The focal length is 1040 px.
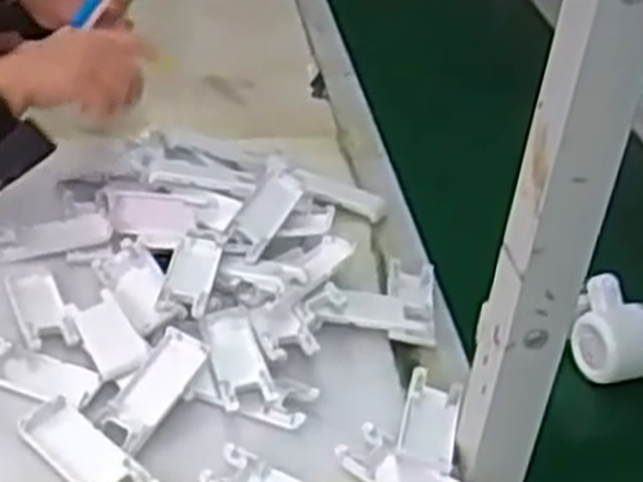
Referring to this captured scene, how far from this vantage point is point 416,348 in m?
0.846

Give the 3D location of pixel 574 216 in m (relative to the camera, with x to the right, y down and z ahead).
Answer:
(0.145, -0.014, 0.608)

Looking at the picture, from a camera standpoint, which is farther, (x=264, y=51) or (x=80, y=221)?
(x=264, y=51)

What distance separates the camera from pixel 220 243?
87.5cm

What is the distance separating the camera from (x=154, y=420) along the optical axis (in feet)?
2.381

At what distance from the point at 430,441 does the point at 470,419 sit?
51mm

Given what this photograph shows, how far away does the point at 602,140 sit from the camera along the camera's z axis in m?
0.580

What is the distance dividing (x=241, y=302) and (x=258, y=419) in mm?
114

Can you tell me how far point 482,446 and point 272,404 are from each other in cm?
15.4

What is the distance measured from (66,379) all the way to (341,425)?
20.5cm

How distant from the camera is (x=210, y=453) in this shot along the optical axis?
28.12 inches

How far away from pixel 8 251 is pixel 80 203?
96 millimetres

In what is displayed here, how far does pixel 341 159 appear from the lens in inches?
42.11

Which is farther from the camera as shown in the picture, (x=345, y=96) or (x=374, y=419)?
(x=345, y=96)

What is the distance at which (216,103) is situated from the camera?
3.762ft

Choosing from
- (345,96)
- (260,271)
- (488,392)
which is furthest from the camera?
(345,96)

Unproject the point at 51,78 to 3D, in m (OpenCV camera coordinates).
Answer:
(-0.231, -0.139, 0.876)

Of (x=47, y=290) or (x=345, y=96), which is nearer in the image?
(x=47, y=290)

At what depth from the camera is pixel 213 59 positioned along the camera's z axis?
1185 mm

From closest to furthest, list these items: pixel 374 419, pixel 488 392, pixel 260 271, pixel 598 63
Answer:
pixel 598 63, pixel 488 392, pixel 374 419, pixel 260 271

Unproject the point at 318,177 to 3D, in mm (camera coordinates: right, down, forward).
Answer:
(-3, -61, 1002)

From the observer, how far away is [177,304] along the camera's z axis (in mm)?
797

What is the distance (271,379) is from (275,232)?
16.5 cm
